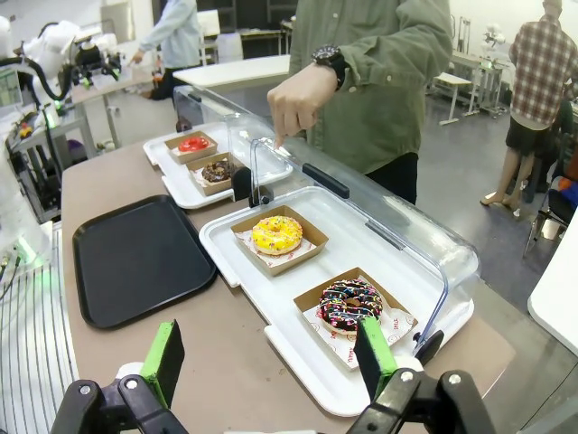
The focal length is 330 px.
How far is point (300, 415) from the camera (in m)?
0.361
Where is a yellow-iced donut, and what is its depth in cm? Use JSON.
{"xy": [277, 234], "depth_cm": 59.7}
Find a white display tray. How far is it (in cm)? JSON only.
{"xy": [318, 359], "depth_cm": 42.0}
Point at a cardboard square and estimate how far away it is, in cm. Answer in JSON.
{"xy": [312, 234], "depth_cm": 61.1}
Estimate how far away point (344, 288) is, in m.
0.466
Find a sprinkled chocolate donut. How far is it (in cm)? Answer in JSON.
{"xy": [340, 316], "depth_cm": 43.5}
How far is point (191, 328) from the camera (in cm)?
50.3
